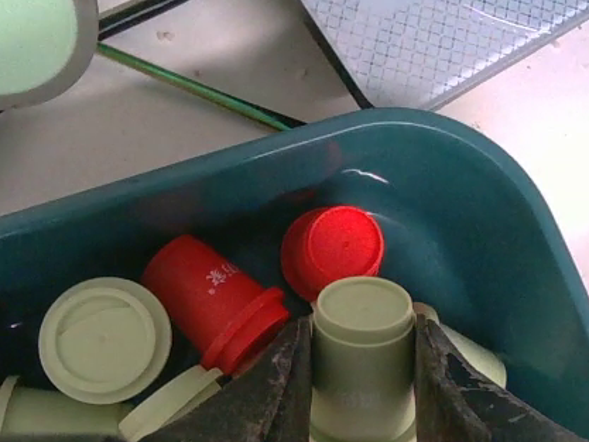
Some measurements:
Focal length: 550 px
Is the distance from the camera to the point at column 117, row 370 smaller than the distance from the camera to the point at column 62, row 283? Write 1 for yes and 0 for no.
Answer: 1
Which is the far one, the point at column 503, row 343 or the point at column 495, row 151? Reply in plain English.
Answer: That's the point at column 503, row 343.
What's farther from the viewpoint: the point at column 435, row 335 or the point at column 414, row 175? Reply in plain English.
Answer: The farther one is the point at column 414, row 175.
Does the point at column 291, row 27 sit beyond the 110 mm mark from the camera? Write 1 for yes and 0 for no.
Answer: 1
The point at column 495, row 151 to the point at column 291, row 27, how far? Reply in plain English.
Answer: Just about 112 mm.
